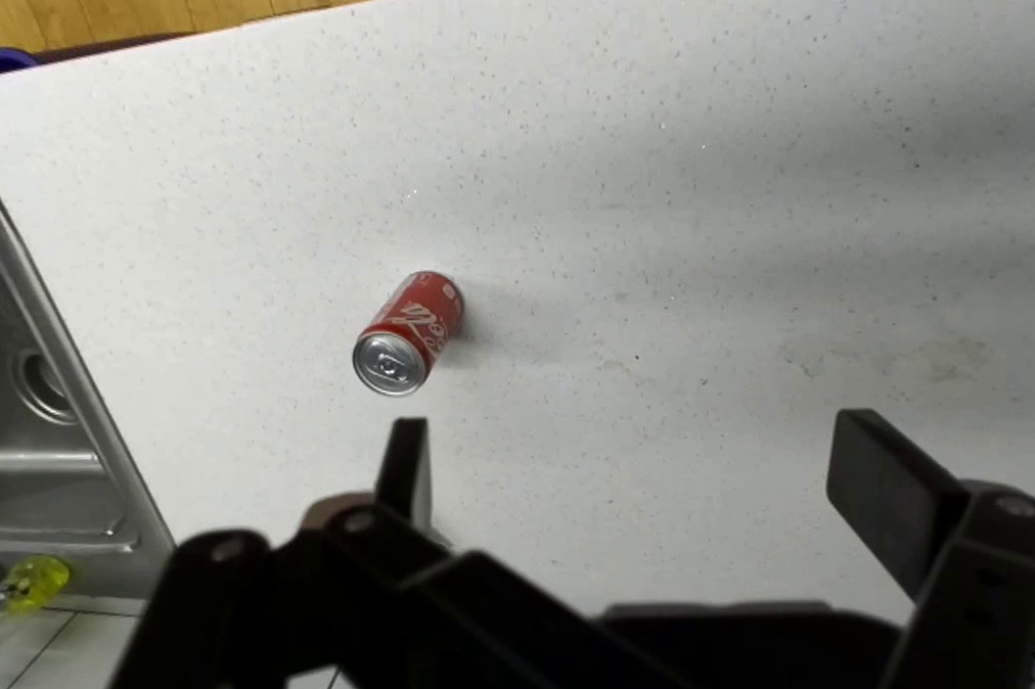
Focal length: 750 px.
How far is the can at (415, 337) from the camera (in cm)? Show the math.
True size ≈ 5.3 cm
Edges: (377, 313), (440, 353)
Size in pixels = √((440 - 377)² + (353 - 313)²) = 75 px
Depth = focal length · true size / size in pixels = 750 · 5.3 / 75 = 53.0 cm
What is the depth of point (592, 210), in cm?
54.2
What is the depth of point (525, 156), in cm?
53.4
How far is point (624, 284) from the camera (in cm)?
56.3
